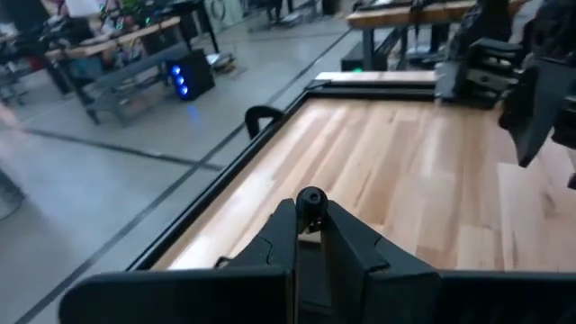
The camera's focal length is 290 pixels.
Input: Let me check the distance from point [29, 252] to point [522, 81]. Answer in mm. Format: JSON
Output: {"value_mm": 2591}
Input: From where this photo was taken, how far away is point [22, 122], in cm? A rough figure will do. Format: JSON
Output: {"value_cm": 402}
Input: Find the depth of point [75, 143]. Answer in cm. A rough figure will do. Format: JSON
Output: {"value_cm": 322}
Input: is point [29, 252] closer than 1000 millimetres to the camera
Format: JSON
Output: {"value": false}
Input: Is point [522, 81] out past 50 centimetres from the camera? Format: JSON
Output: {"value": false}
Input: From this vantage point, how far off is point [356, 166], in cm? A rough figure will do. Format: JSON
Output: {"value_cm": 50}
